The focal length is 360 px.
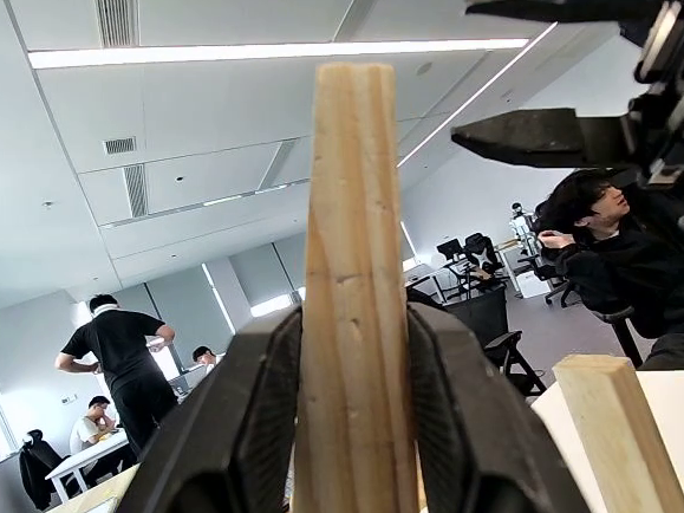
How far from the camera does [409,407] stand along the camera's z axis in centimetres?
7.9

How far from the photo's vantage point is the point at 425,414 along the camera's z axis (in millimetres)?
70

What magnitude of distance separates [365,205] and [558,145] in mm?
137

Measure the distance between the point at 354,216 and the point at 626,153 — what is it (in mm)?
176

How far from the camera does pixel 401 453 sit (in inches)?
3.02

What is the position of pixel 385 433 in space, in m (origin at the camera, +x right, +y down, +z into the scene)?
(0.010, 0.040, 0.078)

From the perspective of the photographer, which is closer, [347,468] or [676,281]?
[347,468]

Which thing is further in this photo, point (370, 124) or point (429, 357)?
point (370, 124)

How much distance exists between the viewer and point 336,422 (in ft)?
0.260

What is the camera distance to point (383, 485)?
7.6 cm

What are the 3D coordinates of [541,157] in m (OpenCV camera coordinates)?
(0.098, -0.048, 0.178)

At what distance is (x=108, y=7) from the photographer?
1649 millimetres

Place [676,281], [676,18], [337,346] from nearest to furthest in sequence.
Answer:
[337,346]
[676,18]
[676,281]

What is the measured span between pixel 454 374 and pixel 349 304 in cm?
3.1

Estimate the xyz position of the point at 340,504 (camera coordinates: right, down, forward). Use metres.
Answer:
(0.000, 0.055, 0.076)

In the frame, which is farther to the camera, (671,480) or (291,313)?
(671,480)

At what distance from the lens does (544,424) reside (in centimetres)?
5.8

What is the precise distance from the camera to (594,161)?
183mm

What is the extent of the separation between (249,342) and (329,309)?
0.021 m

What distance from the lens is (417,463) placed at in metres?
0.077

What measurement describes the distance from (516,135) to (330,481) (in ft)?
0.567

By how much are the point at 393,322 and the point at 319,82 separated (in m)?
0.075

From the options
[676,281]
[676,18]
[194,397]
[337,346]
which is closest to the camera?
[194,397]
